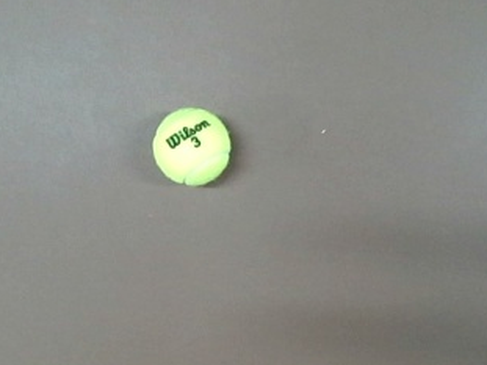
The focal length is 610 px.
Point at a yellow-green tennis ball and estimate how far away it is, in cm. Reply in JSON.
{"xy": [193, 137], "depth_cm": 51.6}
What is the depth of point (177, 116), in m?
0.527
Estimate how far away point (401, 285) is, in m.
0.596
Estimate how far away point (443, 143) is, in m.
0.573
